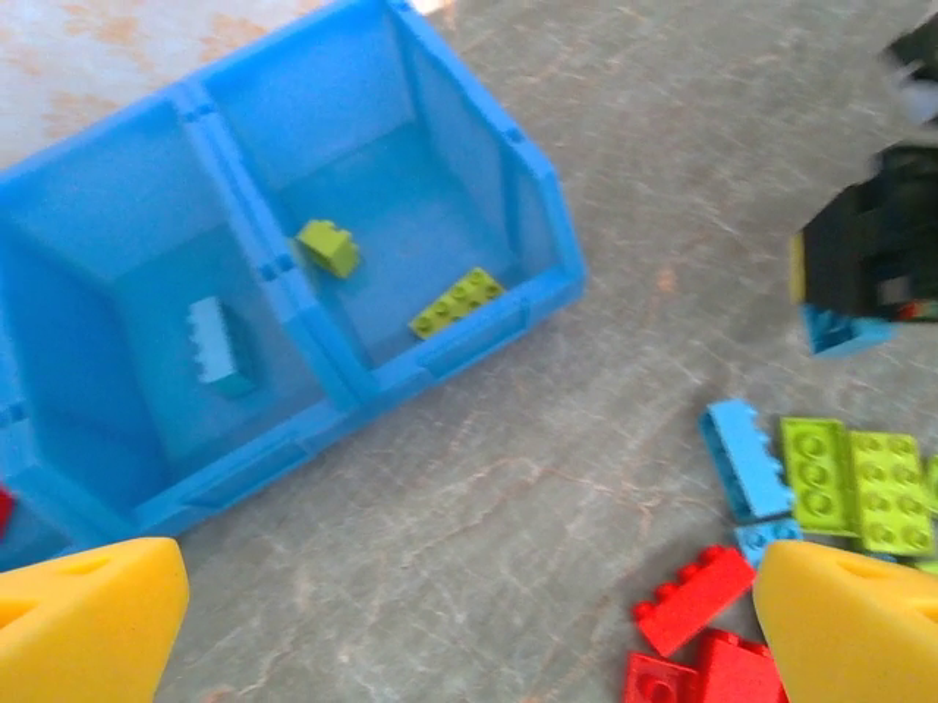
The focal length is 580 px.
As a diptych made by cutting this image in two, which panel shows the small red studded plastic brick at (655,680), right or left? -> Right
Suppose the frame gets spun around a half turn. Would the lime green lego at (477,286) then be to the left or right of the light blue lego at (748,469)? -> Right
If the small red studded plastic brick at (655,680) were removed, would the number of items to the right of the gripper, from the camera's view, go down? -> Yes
If the arm must grab whichever item is horizontally nearer the left edge of the image, which does it take, the light blue lego at (748,469) or the lime green lego at (477,286)? -> The lime green lego
